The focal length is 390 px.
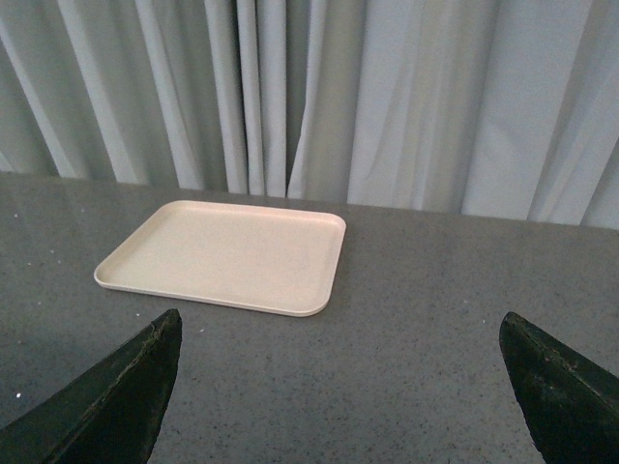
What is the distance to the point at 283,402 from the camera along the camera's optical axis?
353 mm

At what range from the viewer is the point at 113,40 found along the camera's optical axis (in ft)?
2.062

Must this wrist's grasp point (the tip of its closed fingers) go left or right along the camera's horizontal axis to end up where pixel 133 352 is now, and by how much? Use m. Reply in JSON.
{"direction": "left", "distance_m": 0.044}

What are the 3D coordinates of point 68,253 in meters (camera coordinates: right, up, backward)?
(-0.351, -0.025, -0.555)

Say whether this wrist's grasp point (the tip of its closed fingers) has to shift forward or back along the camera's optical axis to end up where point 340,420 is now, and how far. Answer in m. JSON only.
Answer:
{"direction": "forward", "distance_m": 0.237}

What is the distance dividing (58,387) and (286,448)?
23.2cm

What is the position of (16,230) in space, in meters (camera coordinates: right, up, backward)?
(-0.469, 0.010, -0.610)

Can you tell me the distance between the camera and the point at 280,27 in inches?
20.97

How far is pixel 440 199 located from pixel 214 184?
1.372 feet

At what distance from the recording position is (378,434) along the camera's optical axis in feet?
1.072

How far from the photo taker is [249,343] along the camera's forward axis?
0.411 m

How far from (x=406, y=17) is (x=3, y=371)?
606 millimetres

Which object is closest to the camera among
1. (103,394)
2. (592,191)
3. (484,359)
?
(103,394)

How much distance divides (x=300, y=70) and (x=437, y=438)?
50.9 centimetres

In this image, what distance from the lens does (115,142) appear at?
70.5 centimetres

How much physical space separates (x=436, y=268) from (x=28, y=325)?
0.505m

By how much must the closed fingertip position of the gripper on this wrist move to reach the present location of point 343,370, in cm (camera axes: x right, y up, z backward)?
(2.6, -11.1, -28.1)

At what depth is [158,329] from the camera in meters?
0.087

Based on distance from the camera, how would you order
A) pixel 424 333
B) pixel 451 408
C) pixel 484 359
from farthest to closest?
pixel 424 333 → pixel 484 359 → pixel 451 408

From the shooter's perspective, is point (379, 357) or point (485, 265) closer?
point (379, 357)

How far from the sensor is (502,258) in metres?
0.541

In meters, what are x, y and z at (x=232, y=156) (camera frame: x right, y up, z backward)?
(-0.134, 0.139, -0.667)

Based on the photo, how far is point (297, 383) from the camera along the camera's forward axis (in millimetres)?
370

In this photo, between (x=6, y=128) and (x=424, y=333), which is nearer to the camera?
(x=424, y=333)

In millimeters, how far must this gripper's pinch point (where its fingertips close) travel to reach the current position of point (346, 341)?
327

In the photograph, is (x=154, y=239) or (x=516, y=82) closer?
(x=516, y=82)
